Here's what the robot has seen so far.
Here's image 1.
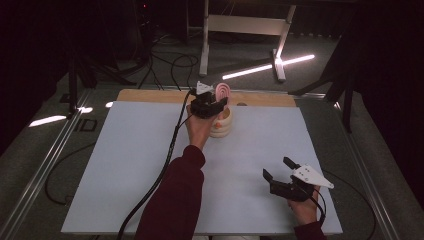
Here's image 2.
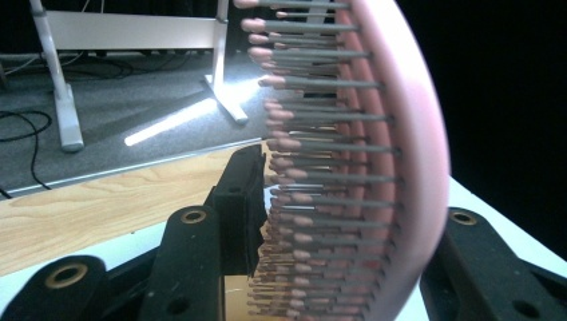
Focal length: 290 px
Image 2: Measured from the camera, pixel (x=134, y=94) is 1.53 metres away.
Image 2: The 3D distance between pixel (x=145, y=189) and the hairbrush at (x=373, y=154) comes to 0.30 metres.
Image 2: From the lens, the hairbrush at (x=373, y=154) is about 0.06 metres away.
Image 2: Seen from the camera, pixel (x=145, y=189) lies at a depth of 0.31 metres.
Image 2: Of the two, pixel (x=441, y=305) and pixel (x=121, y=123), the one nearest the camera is pixel (x=441, y=305).
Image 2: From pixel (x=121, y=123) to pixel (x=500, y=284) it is 1.51 metres.
